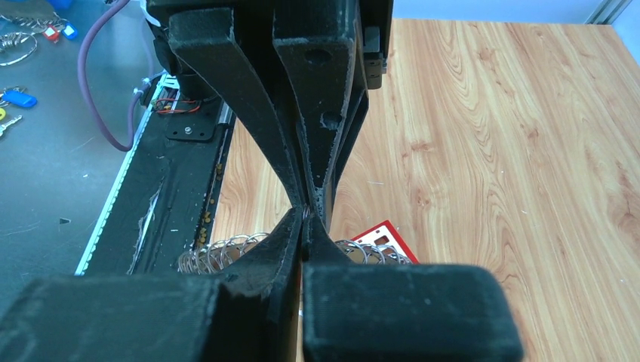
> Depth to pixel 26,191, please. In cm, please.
43.0 cm
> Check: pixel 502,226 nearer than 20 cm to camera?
no
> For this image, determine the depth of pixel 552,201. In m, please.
0.440 m
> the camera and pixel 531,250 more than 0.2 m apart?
yes
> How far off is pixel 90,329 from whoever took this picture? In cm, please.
3.0 cm
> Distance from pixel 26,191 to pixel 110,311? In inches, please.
21.4 in
